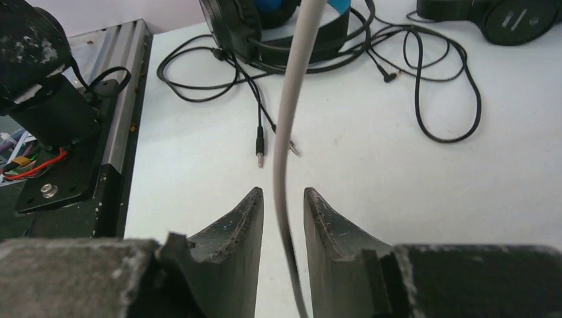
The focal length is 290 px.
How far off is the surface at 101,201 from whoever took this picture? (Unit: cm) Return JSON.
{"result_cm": 26.8}
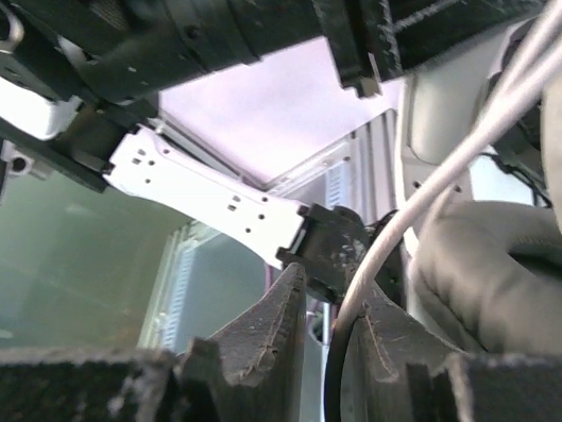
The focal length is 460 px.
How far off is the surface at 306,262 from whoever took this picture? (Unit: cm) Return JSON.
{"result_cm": 42.9}
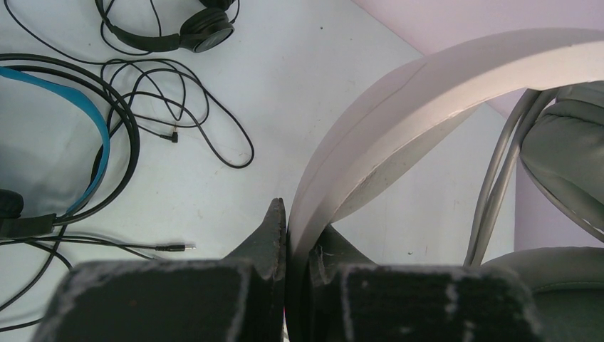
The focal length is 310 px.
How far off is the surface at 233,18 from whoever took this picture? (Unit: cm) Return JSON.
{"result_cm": 47.9}
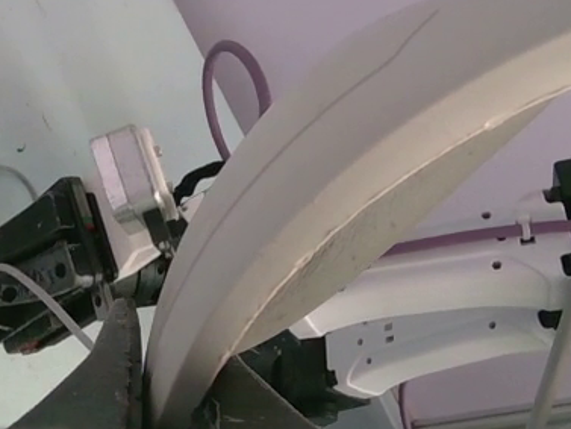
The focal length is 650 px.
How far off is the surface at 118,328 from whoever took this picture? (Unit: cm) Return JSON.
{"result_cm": 11.6}
